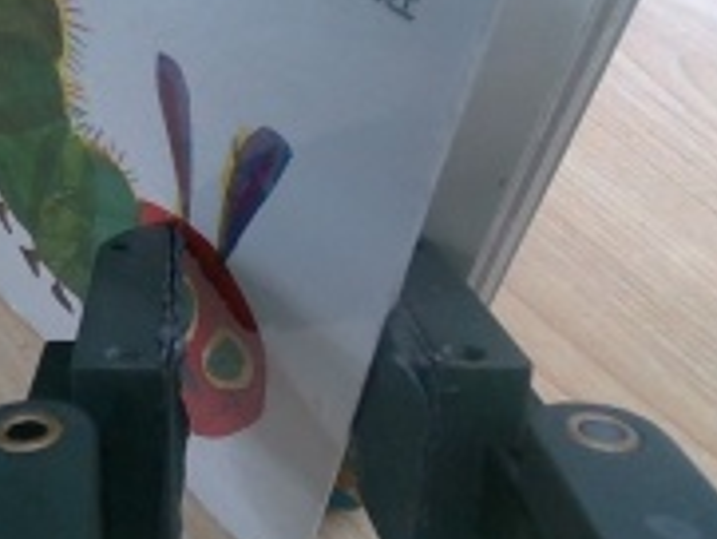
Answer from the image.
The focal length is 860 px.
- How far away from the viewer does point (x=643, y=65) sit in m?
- 0.25 metres
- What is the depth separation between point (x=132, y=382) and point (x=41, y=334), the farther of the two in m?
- 0.08 metres
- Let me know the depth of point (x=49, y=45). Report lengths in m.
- 0.10 metres
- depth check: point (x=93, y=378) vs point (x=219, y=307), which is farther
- point (x=219, y=307)
